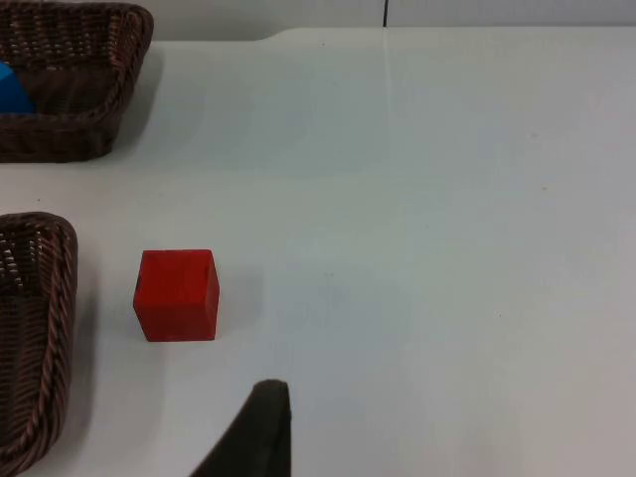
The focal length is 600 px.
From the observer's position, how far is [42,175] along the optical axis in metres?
0.56

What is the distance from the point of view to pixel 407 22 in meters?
0.72

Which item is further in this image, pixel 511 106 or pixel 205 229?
pixel 511 106

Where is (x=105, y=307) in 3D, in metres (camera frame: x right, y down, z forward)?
(-0.160, 0.040, 0.463)

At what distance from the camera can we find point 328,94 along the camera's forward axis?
2.082ft

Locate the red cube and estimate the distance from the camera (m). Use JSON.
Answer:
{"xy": [177, 294], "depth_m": 0.405}

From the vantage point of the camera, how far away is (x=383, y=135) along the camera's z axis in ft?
1.94

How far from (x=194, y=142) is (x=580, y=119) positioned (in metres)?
0.38

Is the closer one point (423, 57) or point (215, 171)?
point (215, 171)

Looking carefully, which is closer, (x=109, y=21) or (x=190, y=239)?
(x=190, y=239)

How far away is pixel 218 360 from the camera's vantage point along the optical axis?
0.43 m

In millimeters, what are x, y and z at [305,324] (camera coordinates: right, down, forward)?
(-8, 51, 450)

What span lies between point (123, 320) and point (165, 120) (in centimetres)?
24.1

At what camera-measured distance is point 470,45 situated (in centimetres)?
69.1

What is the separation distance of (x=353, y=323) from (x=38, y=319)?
229mm

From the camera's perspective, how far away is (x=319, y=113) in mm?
614

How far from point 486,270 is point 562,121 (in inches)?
8.48

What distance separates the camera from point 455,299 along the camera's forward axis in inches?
18.22
